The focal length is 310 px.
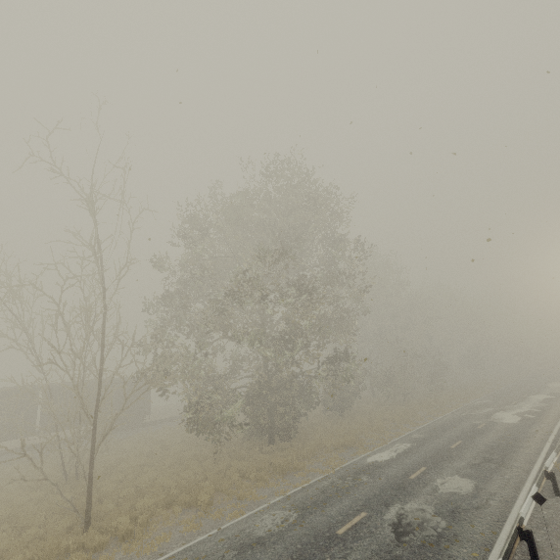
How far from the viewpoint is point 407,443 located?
58.1 ft

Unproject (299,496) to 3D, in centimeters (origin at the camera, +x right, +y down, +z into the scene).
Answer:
(75, 843, 1209)

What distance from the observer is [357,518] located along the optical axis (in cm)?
983

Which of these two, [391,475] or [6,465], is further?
[6,465]

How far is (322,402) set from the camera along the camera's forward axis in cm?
2831

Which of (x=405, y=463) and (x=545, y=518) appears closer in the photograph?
(x=545, y=518)

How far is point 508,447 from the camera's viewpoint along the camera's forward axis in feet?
50.4

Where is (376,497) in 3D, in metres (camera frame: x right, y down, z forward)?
(3.47, 7.84, 11.16)

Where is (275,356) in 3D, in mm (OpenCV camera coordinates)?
(-256, 4627, 18803)

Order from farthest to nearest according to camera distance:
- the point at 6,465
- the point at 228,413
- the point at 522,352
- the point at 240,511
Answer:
the point at 522,352, the point at 6,465, the point at 228,413, the point at 240,511

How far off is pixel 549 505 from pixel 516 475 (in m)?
2.25

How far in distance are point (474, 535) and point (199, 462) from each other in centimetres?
1478

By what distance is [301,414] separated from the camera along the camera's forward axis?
24.2 m

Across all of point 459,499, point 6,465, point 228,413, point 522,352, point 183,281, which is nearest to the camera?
point 459,499

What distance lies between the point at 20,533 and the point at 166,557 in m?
7.23

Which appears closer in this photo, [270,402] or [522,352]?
[270,402]

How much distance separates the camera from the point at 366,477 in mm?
13259

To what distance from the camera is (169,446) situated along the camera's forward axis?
23.0 m

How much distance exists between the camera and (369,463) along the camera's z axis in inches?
590

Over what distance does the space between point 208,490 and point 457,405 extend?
25094mm

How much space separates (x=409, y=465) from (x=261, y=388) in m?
9.90

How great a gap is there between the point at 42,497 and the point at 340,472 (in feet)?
46.0
